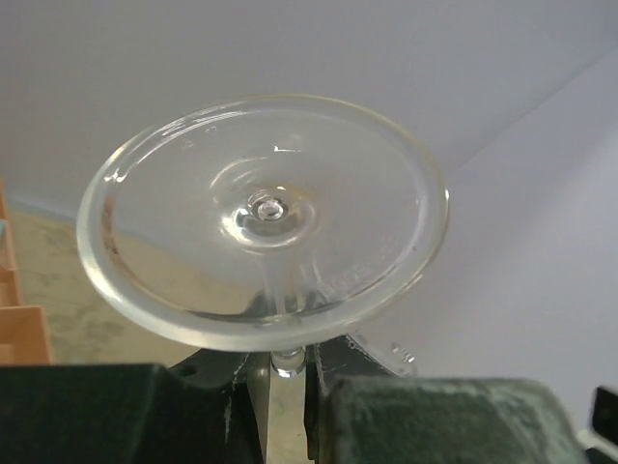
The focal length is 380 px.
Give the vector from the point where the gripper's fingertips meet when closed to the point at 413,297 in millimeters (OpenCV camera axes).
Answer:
(244, 121, 738)

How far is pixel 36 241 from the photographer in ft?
1.86

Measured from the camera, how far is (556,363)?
0.68 m

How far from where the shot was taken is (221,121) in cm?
8.6

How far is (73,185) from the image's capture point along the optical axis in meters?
0.61

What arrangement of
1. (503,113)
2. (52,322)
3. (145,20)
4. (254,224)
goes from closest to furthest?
(254,224), (145,20), (52,322), (503,113)

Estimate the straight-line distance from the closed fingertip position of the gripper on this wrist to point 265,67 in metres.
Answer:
0.51

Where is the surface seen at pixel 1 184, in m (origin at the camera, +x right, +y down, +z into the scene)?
(-0.448, -0.073, 0.532)

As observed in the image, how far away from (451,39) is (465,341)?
0.58m

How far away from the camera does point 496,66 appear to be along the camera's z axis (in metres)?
0.71

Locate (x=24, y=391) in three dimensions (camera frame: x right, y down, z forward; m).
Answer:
(-0.025, 0.013, 0.031)

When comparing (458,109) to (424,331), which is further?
(424,331)

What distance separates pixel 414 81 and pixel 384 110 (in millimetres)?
72

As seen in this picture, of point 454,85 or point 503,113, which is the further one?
point 503,113

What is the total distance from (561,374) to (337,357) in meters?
0.76

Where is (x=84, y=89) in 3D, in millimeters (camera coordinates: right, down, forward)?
(-311, -197, 503)

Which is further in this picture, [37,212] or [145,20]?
[37,212]

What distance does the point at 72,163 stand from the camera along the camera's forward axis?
22.75 inches

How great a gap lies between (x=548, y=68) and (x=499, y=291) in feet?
1.53

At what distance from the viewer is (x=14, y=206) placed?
0.57 metres

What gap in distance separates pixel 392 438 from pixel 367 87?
68.7 centimetres

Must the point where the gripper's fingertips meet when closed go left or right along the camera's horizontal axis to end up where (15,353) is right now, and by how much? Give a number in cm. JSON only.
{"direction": "left", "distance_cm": 35.1}

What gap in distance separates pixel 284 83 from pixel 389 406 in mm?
622

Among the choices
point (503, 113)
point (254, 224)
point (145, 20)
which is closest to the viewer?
point (254, 224)

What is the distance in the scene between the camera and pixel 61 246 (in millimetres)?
591

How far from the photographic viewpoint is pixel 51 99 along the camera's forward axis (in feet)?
1.63

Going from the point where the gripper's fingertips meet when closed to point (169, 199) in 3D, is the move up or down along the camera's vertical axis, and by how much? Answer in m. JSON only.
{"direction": "up", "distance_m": 0.032}
